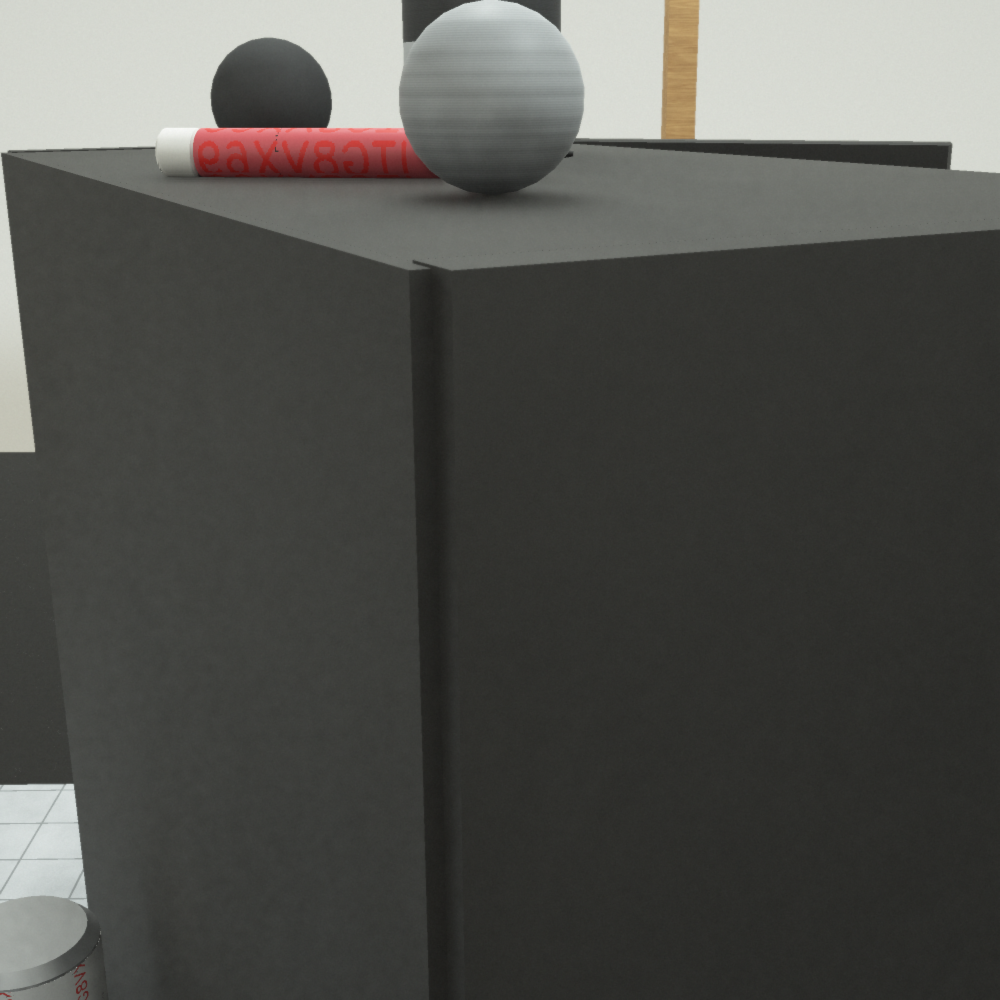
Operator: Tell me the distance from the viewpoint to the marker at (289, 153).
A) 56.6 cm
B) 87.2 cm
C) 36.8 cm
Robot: C) 36.8 cm
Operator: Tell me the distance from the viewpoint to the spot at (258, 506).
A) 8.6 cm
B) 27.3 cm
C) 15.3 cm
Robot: B) 27.3 cm
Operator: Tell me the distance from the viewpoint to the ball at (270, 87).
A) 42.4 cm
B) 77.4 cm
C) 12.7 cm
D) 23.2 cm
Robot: A) 42.4 cm
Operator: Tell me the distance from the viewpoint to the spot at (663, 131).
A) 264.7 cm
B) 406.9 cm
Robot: A) 264.7 cm
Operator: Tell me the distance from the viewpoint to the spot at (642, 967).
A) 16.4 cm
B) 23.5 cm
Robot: B) 23.5 cm
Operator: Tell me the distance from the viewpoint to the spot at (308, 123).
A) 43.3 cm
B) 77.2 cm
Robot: A) 43.3 cm
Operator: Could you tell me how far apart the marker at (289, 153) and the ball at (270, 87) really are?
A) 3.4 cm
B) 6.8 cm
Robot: B) 6.8 cm
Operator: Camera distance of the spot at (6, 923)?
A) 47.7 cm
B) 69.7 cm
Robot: A) 47.7 cm
